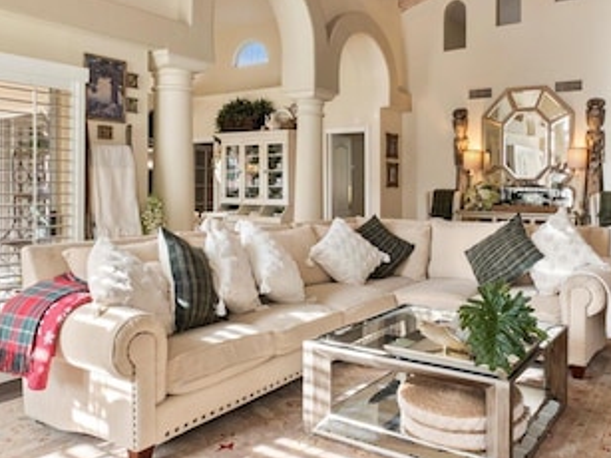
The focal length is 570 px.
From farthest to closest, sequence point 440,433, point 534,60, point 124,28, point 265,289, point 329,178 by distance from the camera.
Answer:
1. point 329,178
2. point 534,60
3. point 124,28
4. point 265,289
5. point 440,433

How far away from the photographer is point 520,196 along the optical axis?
266 inches

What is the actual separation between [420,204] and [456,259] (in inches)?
136

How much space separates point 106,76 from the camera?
167 inches

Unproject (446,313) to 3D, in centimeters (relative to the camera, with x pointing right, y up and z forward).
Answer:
(83, -49, 323)

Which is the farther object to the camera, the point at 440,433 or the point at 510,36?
the point at 510,36

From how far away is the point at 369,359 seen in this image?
2.51m

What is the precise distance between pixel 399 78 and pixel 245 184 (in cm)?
261

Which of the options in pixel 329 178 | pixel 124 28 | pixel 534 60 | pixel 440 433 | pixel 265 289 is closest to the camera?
pixel 440 433

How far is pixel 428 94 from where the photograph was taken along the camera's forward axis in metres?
7.51

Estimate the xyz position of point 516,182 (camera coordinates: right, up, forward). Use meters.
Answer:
(2.66, 0.59, 6.76)

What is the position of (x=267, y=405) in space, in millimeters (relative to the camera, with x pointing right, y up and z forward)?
(-178, -936, 3154)

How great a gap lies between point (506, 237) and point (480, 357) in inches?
71.7

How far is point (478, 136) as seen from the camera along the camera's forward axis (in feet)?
23.1

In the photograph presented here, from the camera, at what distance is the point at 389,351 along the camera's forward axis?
101 inches

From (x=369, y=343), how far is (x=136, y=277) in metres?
1.14

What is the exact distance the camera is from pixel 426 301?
3691 millimetres

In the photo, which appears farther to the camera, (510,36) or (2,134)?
(510,36)

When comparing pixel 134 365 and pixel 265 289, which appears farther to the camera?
pixel 265 289

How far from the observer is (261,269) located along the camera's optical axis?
3509 mm

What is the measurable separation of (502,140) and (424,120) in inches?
46.0

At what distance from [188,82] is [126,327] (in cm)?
286

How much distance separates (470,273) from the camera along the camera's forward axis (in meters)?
4.19
